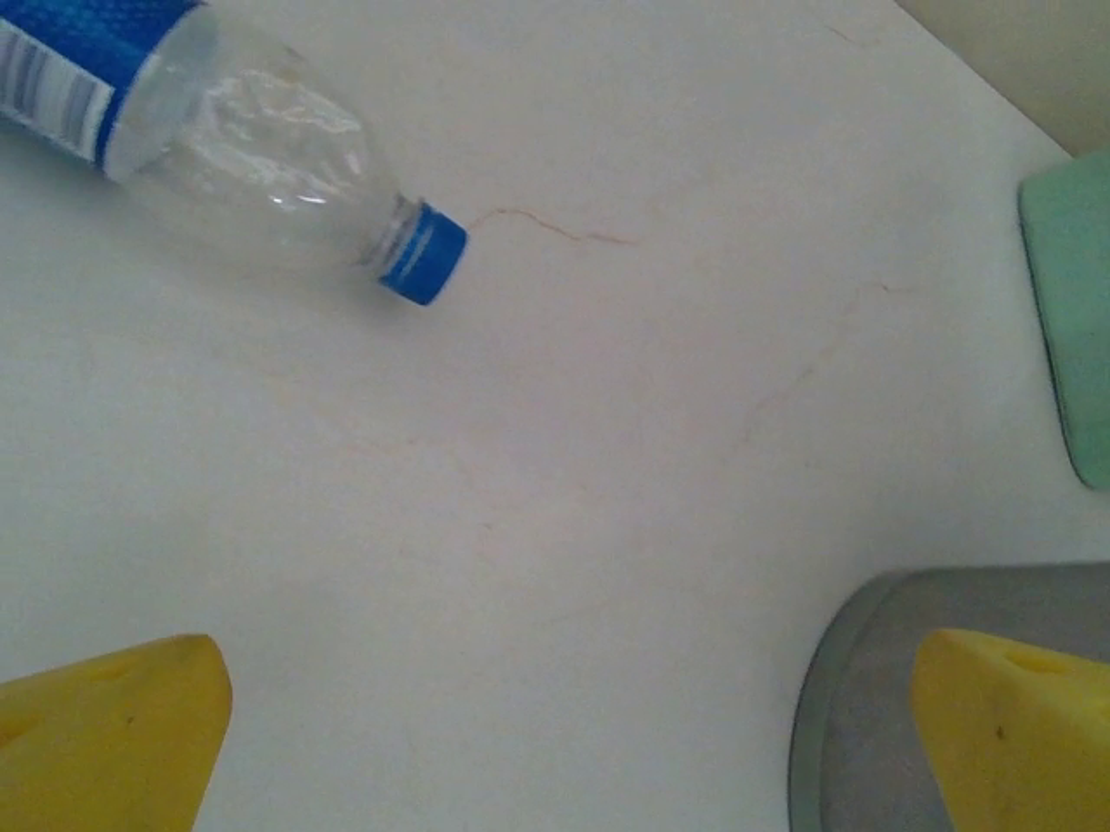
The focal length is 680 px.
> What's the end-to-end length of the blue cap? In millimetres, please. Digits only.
29
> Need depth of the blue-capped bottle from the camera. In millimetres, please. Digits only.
180
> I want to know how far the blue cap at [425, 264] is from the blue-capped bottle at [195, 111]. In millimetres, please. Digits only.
74
